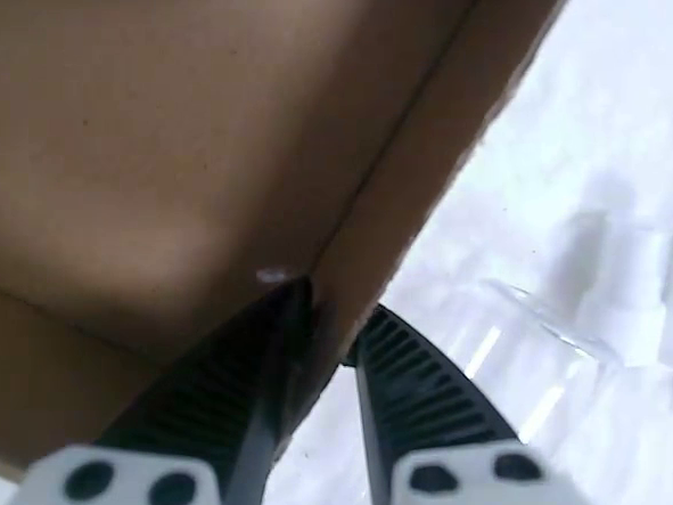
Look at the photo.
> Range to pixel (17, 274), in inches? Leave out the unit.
5.8
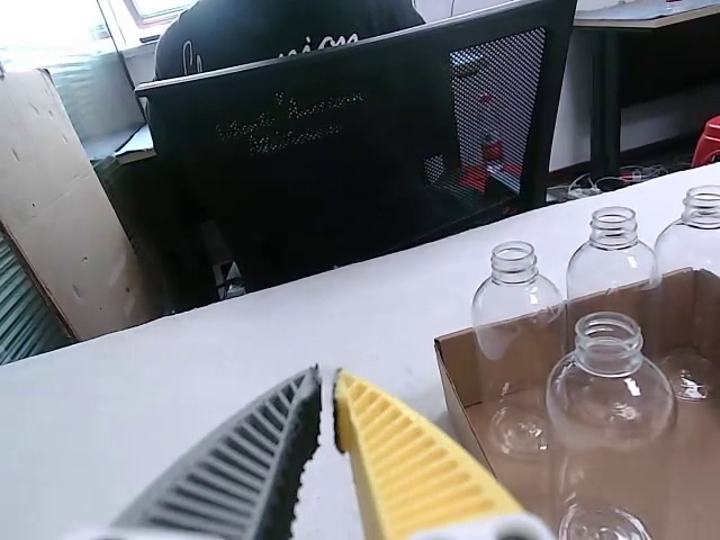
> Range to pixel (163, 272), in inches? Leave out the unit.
84.0
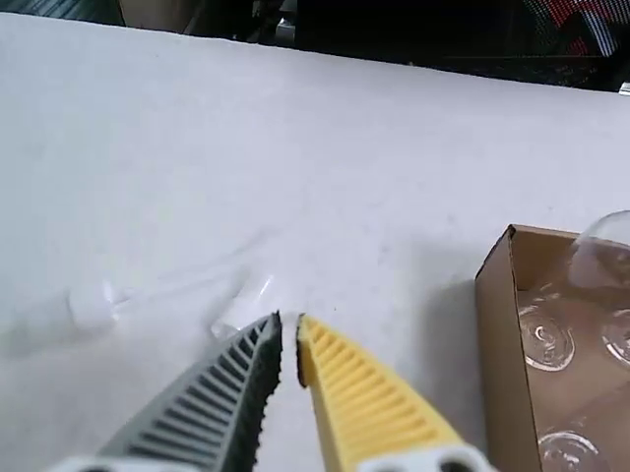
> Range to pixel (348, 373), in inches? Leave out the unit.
4.2
